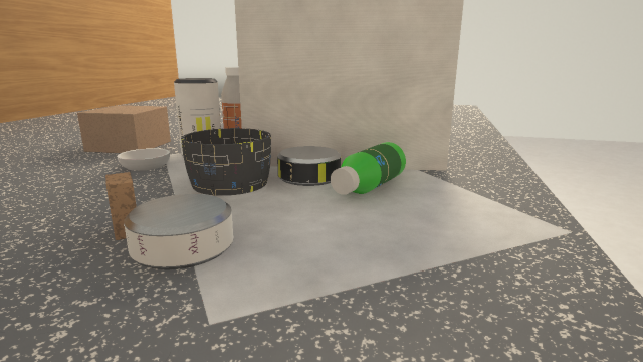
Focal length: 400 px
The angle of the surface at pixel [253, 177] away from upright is 10 deg.
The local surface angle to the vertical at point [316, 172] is 0 deg.
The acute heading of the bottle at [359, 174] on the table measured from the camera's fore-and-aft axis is 35 deg.
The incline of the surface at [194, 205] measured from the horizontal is 0 deg.
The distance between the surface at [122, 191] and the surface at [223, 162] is 125 millimetres.
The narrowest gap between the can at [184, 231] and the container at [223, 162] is 83 millimetres.
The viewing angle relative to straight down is 73 deg.
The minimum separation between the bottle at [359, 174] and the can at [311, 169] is 21 millimetres.
